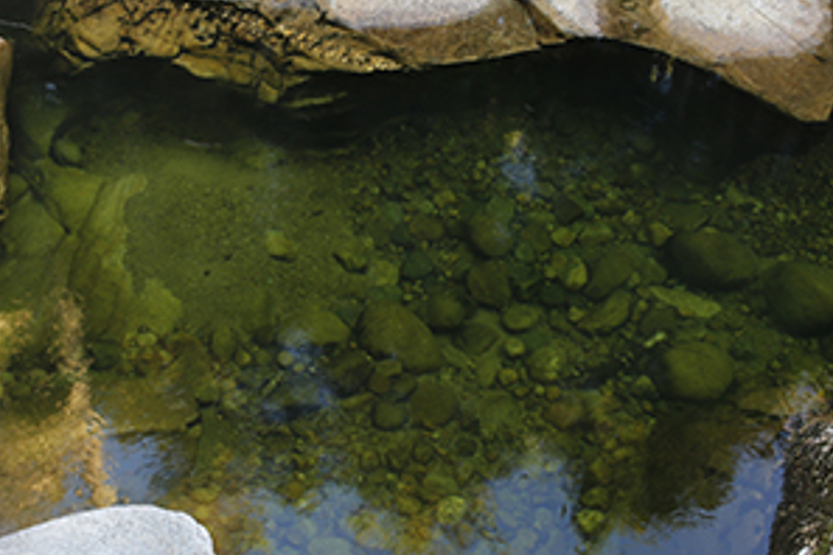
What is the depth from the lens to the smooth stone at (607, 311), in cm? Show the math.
Opposite edges: (582, 328), (630, 293)
True size across the line of sight ≈ 32.8 cm
Apparent size = √((630 − 582)² + (328 − 293)²) = 59 px
Focal length ≈ 1040 px
Distance = focal length × true size ÷ apparent size = 1040 × 32.8 ÷ 59 = 578.2 cm
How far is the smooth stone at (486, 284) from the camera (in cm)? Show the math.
Opposite edges: (491, 260), (491, 308)
True size across the line of sight ≈ 26.1 cm
Apparent size = 308 − 260 = 48 px
Distance = focal length × true size ÷ apparent size = 1040 × 26.1 ÷ 48 = 565.5 cm
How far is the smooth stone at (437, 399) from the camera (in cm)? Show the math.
Opposite edges: (429, 376), (429, 428)
True size across the line of sight ≈ 26.3 cm
Apparent size = 428 − 376 = 52 px
Distance = focal length × true size ÷ apparent size = 1040 × 26.3 ÷ 52 = 526.0 cm
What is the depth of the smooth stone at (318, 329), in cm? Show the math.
Opposite edges: (279, 334), (350, 330)
True size across the line of sight ≈ 37.5 cm
Apparent size = √((350 − 279)² + (334 − 330)²) = 71 px
Distance = focal length × true size ÷ apparent size = 1040 × 37.5 ÷ 71 = 549.3 cm
